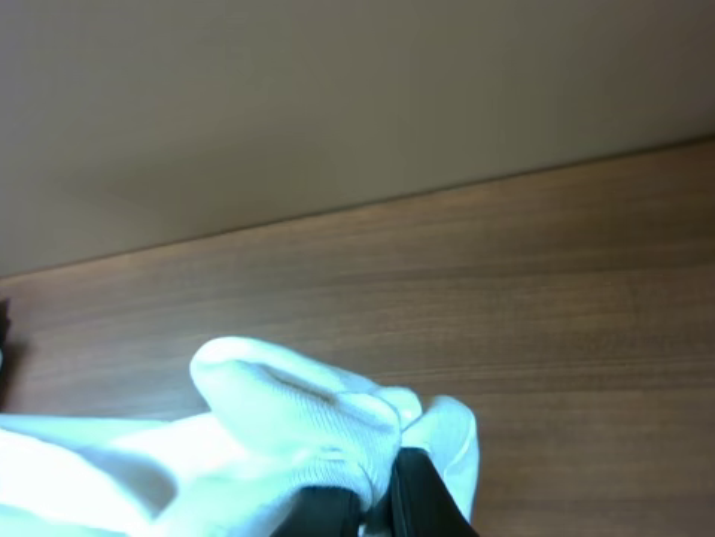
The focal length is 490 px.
Which one's further back, the point at (x=125, y=236) or the point at (x=350, y=66)?
Answer: The point at (x=125, y=236)
The point at (x=665, y=39) is how far from the camera (mm)?
Answer: 372 millimeters
How far does the point at (x=604, y=23) lie from the point of view of this shot (mm)?
Answer: 359 millimeters
Identify whichever of the point at (x=274, y=187) and the point at (x=124, y=137) lies farther from the camera.
Answer: The point at (x=274, y=187)
What depth would a depth sensor at the camera report for the point at (x=155, y=149) (mm)?
Answer: 500 millimeters
